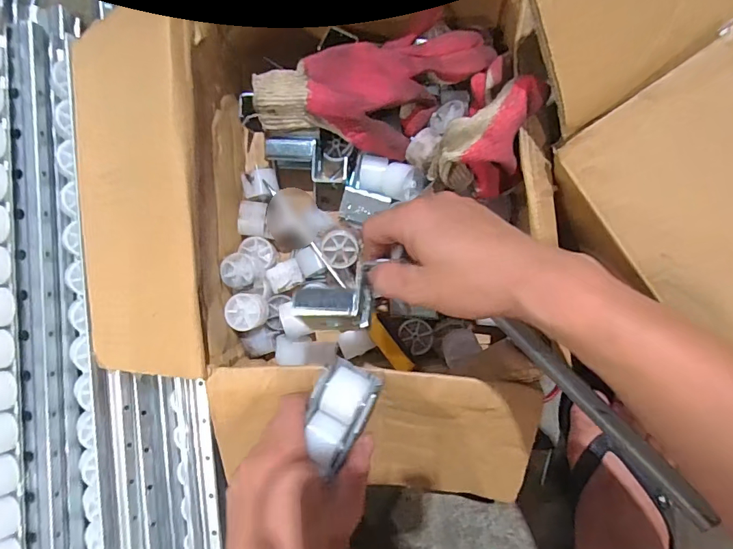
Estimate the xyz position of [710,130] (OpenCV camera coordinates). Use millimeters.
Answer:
(229, -96, 298)

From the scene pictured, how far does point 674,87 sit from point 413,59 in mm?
199

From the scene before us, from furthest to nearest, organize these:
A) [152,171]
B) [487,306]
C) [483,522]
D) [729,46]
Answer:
[483,522]
[152,171]
[729,46]
[487,306]

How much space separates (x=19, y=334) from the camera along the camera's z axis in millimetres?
397

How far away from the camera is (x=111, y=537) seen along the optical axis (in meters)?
0.422

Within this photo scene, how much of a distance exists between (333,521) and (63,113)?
16.16 inches

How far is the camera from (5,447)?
0.385m

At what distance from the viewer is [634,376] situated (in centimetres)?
21.1

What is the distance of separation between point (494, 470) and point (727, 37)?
35.8 centimetres

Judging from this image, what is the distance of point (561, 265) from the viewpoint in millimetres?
230

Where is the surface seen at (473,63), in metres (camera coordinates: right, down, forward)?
(0.094, -0.185, 0.392)

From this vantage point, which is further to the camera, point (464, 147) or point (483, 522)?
point (483, 522)

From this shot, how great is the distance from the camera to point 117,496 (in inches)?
16.70

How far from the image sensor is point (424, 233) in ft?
0.864

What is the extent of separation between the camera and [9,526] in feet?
1.263

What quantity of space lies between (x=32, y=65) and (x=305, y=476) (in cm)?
43.4

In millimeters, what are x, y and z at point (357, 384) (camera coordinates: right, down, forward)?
(-6, 76, 309)

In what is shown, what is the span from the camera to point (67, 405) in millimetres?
421

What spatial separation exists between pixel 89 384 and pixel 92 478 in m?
0.092

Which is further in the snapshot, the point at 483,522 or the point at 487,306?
the point at 483,522

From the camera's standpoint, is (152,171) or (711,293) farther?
(152,171)

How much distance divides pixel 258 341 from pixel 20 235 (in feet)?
0.758

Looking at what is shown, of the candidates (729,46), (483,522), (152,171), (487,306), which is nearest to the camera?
(487,306)
